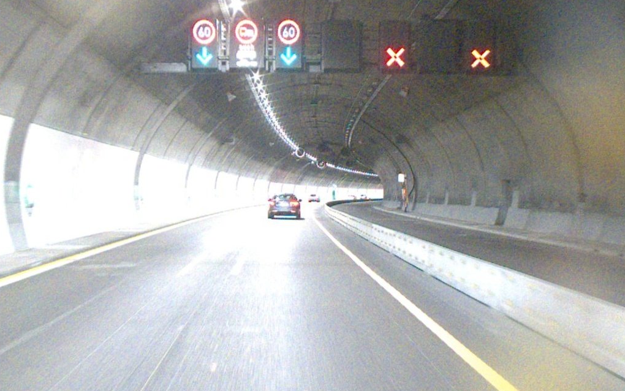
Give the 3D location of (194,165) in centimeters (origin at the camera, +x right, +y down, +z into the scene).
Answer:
(-789, -189, 6597)

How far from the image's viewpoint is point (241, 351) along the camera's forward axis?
9427 millimetres

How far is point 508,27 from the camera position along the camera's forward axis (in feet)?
104

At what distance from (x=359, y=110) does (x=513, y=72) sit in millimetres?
44513

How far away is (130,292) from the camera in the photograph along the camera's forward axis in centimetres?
1467

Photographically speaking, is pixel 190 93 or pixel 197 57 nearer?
pixel 197 57

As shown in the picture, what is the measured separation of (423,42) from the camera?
31.5 metres

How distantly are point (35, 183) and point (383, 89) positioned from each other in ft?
116

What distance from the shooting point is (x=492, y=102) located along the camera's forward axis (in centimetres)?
4227

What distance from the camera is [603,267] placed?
67.9 feet

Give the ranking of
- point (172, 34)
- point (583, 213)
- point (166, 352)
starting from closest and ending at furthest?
1. point (166, 352)
2. point (172, 34)
3. point (583, 213)

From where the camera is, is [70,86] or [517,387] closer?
[517,387]

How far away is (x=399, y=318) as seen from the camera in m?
12.0

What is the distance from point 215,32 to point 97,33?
6706 mm

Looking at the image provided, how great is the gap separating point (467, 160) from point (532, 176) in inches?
550

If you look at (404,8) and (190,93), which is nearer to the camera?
(404,8)

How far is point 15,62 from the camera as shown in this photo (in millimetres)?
20950

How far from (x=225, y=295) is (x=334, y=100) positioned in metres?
60.6

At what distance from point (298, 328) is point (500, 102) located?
3133 centimetres

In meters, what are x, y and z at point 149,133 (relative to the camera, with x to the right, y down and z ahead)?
(-7.10, -2.55, 42.89)

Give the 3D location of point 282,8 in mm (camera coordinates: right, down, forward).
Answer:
(-1099, -6559, 36292)

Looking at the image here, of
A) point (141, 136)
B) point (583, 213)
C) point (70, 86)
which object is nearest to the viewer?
point (70, 86)

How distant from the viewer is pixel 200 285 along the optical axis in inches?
633
